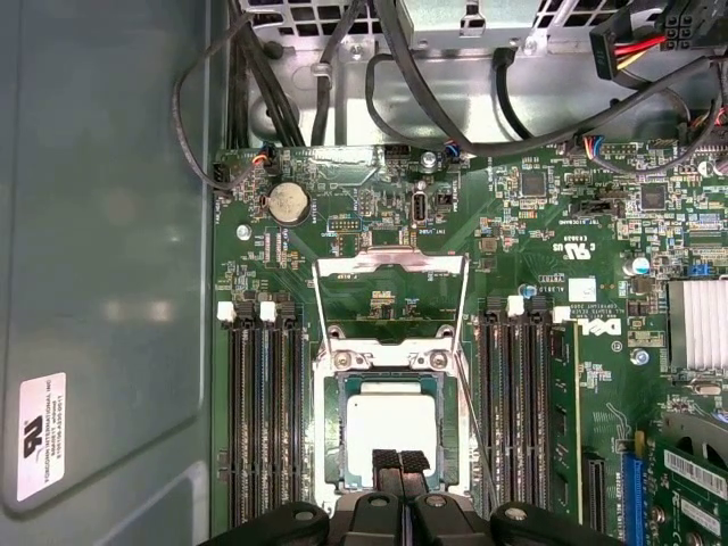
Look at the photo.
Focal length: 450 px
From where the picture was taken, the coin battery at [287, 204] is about twenty-two centimetres away.
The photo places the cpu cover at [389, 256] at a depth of twenty-two centimetres.
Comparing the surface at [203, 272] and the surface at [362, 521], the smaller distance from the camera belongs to the surface at [362, 521].
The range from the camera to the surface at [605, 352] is twenty-two centimetres.
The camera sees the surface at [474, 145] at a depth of twenty-one centimetres.
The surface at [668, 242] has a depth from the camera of twenty-two centimetres.
